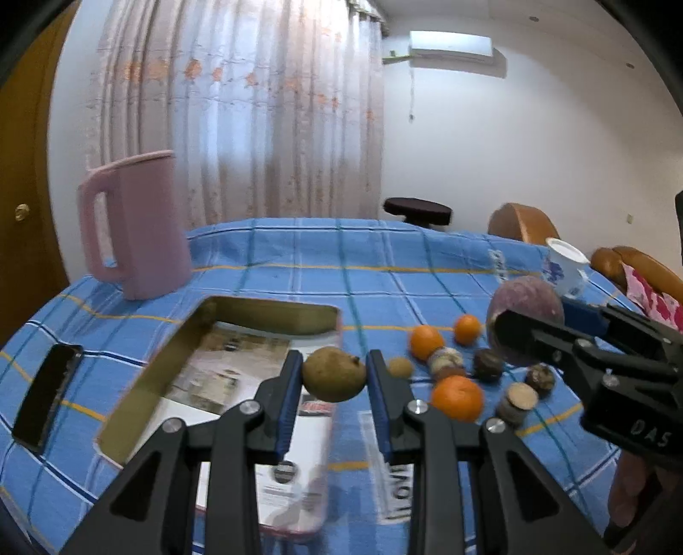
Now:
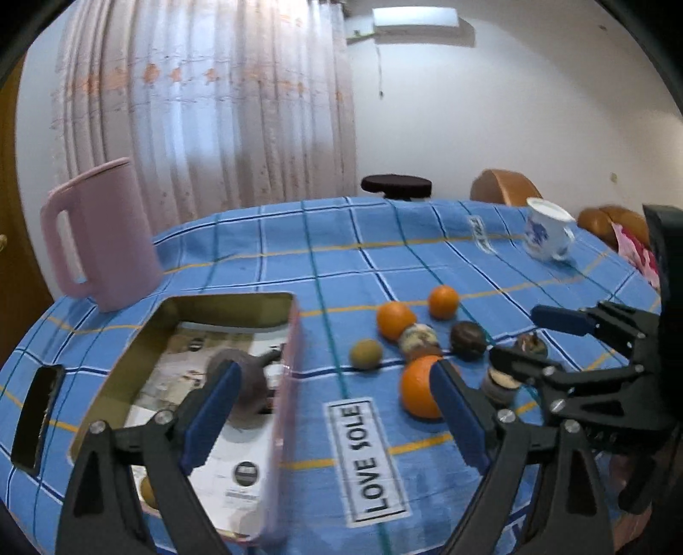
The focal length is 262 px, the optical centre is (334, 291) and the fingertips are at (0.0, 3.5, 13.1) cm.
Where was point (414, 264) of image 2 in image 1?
[440, 292]
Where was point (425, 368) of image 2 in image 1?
[455, 385]
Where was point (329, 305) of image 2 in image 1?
[363, 322]
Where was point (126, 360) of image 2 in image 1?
[166, 352]
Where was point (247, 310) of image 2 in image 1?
[285, 317]
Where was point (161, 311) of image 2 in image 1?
[202, 308]
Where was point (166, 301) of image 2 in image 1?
[207, 299]
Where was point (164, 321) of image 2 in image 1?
[202, 318]
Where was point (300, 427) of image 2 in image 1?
[336, 431]
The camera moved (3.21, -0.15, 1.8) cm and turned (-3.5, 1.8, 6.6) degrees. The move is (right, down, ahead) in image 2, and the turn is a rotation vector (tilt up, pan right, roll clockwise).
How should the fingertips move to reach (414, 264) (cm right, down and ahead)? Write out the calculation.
Match in image 1: (440, 292)
Lens distortion: too large to triangulate
Depth ≈ 36.1 cm
Right of the camera ≈ 11.5 cm
Down from the camera ≈ -3.9 cm
Offset = (right, down, depth) - fingertips = (11.5, -3.9, 36.1) - (0.0, 3.5, 13.1) = (11.5, -7.4, 23.0) cm
Between the fingers? no
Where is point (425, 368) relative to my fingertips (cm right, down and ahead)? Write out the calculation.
Match in image 1: (455, 385)
Lens distortion: too large to triangulate
Depth ≈ 16.6 cm
Right of the camera ≈ 6.2 cm
Down from the camera ≈ 5.2 cm
Offset = (right, down, depth) - fingertips = (6.2, 5.2, 16.6) - (0.0, 3.5, 13.1) = (6.2, 1.7, 3.5) cm
Between the fingers? no
